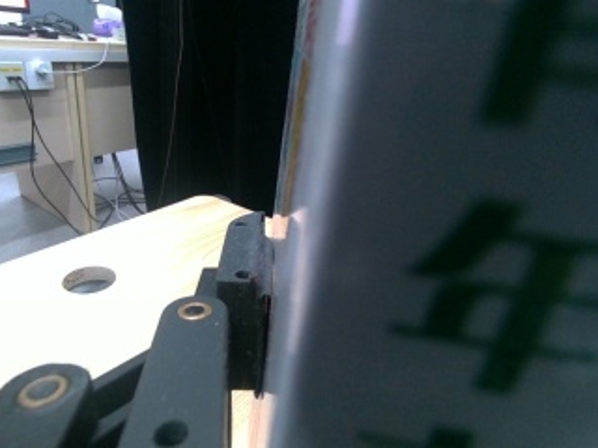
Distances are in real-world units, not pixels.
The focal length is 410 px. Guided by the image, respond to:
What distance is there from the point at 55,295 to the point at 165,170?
3.786ft

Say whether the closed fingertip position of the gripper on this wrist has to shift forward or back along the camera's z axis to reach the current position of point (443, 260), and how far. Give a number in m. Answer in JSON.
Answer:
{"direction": "back", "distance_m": 0.063}

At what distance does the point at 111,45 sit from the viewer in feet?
4.583

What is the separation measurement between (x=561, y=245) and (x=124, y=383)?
0.225 ft

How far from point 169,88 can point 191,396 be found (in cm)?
143.7

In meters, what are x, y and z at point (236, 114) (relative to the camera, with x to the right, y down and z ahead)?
(-0.246, -0.427, 1.563)

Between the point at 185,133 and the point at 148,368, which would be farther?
the point at 185,133

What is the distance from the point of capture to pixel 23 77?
1177mm

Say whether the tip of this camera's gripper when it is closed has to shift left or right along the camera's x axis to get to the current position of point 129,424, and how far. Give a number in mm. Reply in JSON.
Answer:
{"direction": "left", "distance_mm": 23}

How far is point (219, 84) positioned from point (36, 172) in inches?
30.37

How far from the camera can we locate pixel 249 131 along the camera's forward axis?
5.132 feet

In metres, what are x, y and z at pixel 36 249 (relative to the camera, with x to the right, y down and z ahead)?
(-0.978, 0.094, 1.422)

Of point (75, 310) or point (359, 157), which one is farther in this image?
point (75, 310)

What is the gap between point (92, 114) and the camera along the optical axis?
1432 millimetres

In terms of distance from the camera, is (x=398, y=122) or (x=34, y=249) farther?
(x=34, y=249)

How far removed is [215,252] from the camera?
46.2 cm

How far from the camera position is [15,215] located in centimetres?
162.1

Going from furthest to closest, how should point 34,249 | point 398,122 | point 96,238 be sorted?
1. point 34,249
2. point 96,238
3. point 398,122

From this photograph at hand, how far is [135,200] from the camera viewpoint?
183.5 cm

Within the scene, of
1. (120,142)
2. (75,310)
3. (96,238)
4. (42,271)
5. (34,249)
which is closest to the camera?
(75,310)

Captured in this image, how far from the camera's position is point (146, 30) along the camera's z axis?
1259 mm

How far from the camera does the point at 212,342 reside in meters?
0.068

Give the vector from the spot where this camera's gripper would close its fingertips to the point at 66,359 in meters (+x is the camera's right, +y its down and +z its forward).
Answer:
(-0.176, 0.096, 0.176)

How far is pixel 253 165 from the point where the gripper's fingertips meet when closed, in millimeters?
1537

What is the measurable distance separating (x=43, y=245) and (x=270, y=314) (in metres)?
1.675

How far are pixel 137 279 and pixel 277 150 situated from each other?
3.925 ft

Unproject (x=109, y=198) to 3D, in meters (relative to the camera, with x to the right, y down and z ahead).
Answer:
(-0.897, -0.119, 1.840)
